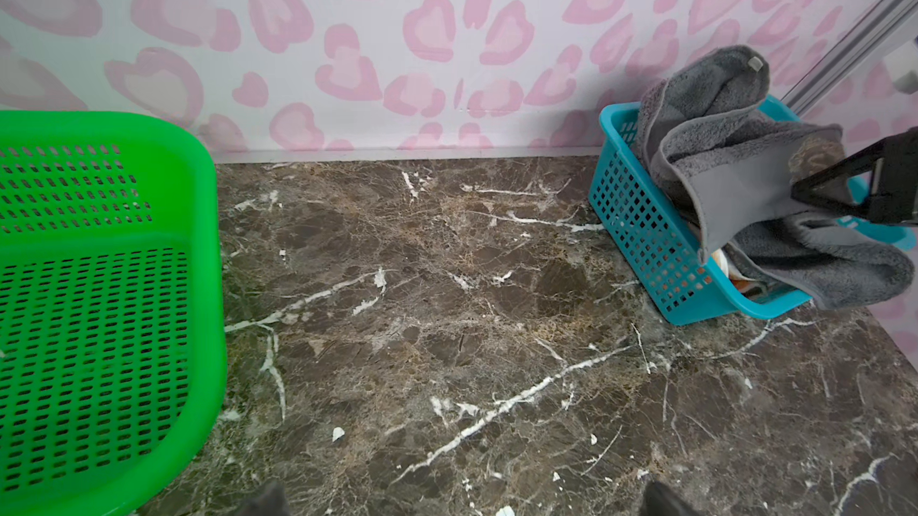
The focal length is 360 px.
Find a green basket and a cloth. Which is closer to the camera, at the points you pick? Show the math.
Green basket: pixel (93, 348), depth: about 27.5 cm
Cloth: pixel (726, 159), depth: about 34.1 cm
Compare the depths: 27.5 < 34.1
Closer: green basket
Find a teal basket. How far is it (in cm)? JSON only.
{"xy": [693, 293], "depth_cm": 37.0}
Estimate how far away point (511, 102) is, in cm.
47.2
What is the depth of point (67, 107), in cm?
33.7
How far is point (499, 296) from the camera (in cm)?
38.8
